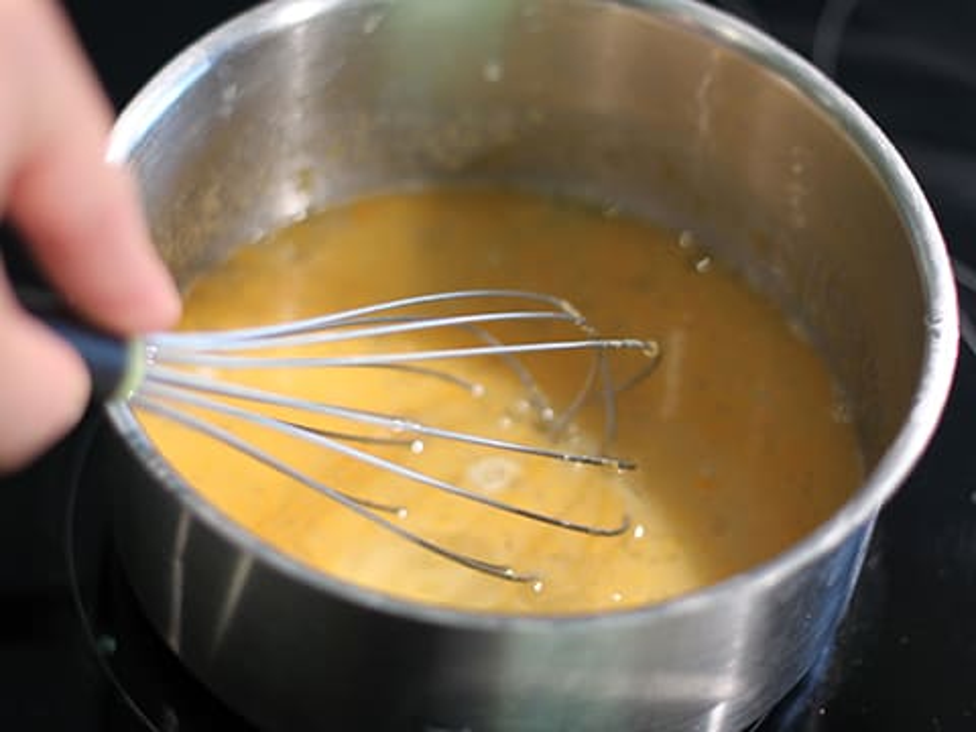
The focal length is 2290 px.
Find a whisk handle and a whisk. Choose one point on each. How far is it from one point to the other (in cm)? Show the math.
Whisk handle: at (88, 344), depth ≈ 41.0 cm
Whisk: at (196, 393), depth ≈ 50.3 cm
Difference in the image plane ≈ 1.2 cm
Depth difference = 50.3 − 41.0 = 9.3 cm
Straight-line distance = √(difference in the image plane² + depth difference²) = √(1.2² + 9.3²) = 9.4 cm
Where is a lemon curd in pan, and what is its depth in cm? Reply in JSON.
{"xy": [678, 421], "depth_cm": 54.8}
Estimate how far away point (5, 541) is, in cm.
50.1
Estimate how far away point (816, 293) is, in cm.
56.4
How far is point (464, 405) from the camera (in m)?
0.55
